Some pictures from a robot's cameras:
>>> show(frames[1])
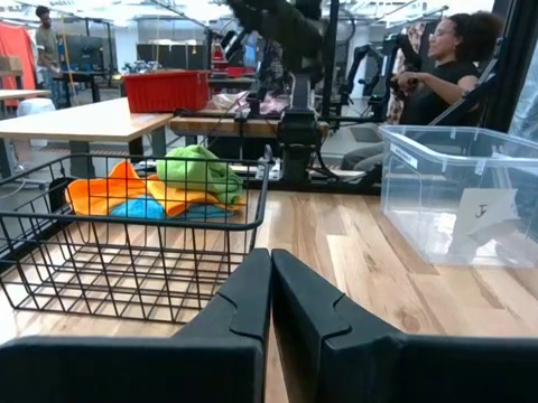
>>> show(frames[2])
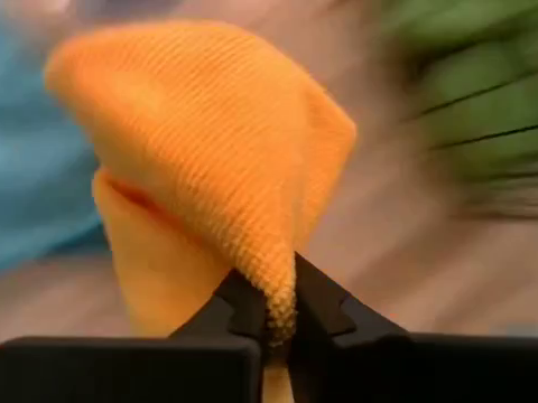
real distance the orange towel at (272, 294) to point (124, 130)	56 mm
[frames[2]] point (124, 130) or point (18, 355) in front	Point (18, 355)
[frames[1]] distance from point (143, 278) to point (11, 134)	1352 mm
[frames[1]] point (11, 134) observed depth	1384 mm
